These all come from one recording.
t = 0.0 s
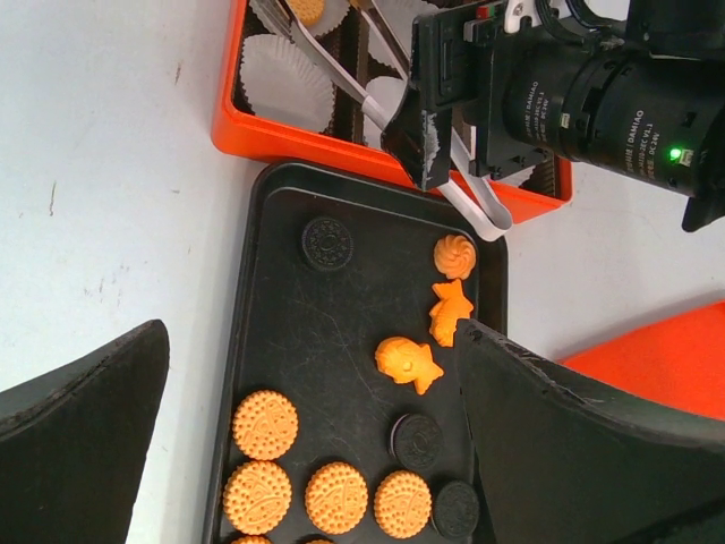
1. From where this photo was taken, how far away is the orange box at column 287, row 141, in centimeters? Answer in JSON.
{"value_cm": 35.9}
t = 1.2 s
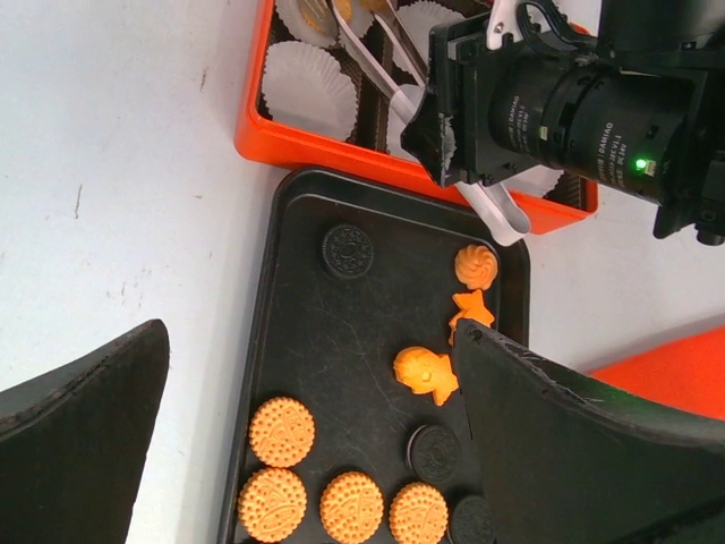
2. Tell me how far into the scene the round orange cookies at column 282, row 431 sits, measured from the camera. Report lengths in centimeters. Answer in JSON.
{"value_cm": 34.6}
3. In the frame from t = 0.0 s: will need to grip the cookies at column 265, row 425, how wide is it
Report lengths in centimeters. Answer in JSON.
{"value_cm": 4.7}
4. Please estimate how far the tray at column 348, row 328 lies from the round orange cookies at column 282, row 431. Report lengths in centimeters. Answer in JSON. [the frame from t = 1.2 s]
{"value_cm": 9.5}
